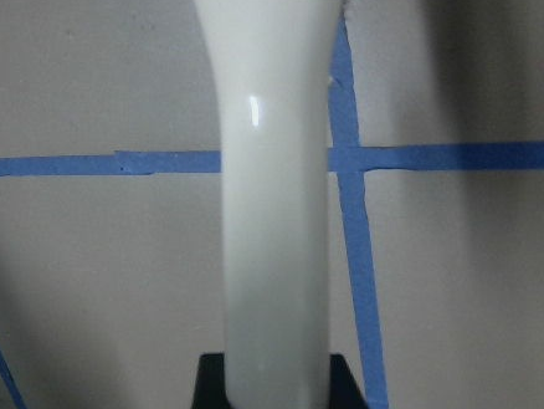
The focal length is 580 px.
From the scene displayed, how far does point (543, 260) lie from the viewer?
0.21m

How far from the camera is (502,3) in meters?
0.17

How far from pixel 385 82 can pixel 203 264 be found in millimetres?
117

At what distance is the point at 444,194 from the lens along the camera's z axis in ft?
0.68

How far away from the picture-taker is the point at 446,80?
187mm

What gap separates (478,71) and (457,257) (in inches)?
2.75

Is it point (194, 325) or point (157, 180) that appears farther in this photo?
point (194, 325)

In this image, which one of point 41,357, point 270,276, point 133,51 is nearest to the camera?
point 270,276

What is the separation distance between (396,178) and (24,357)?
25.9 centimetres

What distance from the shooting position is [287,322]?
12.5cm

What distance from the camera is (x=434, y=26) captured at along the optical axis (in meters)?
0.18

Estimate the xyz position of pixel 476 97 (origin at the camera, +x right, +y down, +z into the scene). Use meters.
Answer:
(0.065, -0.034, 0.187)

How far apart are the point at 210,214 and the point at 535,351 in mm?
136

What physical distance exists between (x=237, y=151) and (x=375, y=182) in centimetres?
10.0

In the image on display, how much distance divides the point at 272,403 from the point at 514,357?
13.9 cm

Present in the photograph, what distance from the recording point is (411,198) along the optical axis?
211 mm

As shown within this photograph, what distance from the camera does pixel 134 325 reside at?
0.972 ft

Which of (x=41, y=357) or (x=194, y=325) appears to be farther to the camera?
(x=41, y=357)

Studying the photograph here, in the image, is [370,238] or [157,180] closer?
[370,238]

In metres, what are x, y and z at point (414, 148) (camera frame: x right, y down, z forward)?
(0.049, -0.019, 0.202)

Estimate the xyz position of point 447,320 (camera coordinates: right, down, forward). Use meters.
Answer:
(0.068, 0.045, 0.232)

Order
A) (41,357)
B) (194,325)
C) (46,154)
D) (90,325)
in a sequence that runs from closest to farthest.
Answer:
1. (46,154)
2. (194,325)
3. (90,325)
4. (41,357)

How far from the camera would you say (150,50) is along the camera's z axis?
215mm
